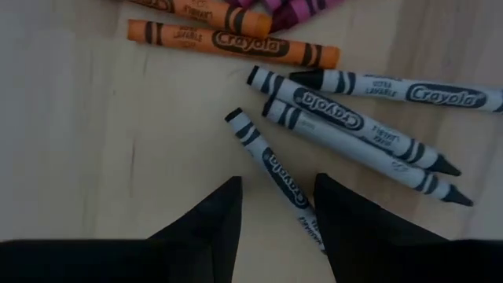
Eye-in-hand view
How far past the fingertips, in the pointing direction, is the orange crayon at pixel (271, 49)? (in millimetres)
Roughly 7 mm

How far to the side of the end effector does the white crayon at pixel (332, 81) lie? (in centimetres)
2 cm to the right

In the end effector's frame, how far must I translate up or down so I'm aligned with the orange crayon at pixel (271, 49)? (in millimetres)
55 mm up

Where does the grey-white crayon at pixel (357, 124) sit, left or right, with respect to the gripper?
Right

